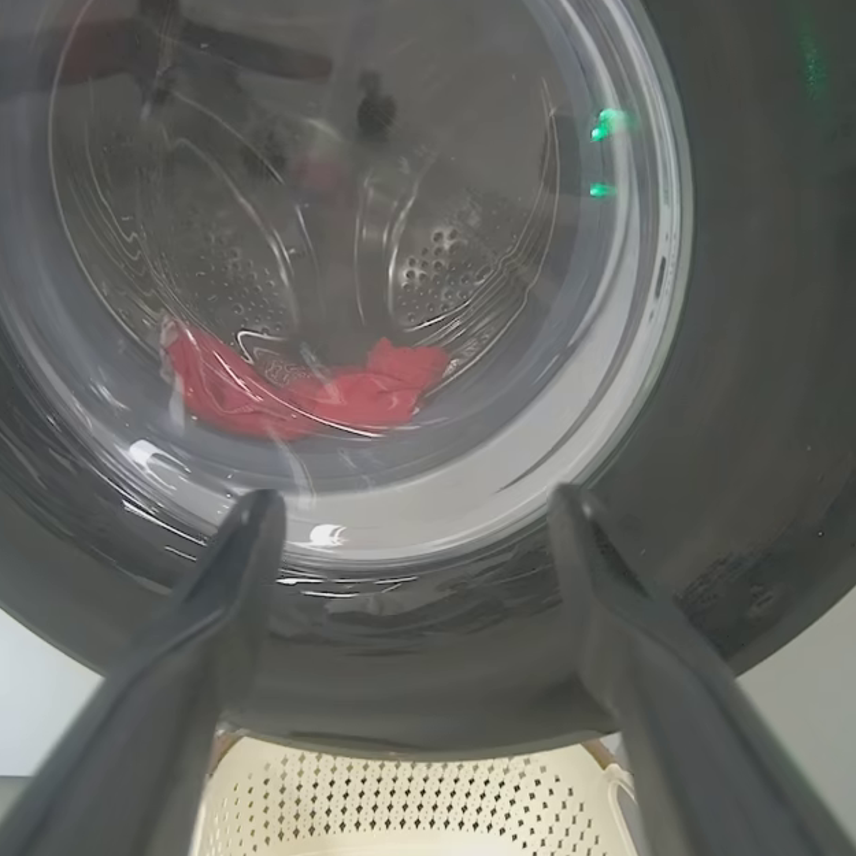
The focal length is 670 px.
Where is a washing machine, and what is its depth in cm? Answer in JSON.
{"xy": [406, 218], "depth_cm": 37.5}
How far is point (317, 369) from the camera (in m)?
0.419
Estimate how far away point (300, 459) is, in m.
0.417
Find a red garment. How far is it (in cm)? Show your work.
Position in the image: (363, 400)
Endpoints: (179, 379), (419, 395)
Size in the image = √((419 - 179)² + (395 - 379)²) = 241 px
Actual size ≈ 14.8 cm
Distance from the camera = focal length · actual size / size in the image = 670 · 14.8 / 241 = 41.1 cm
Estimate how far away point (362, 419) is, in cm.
43.0
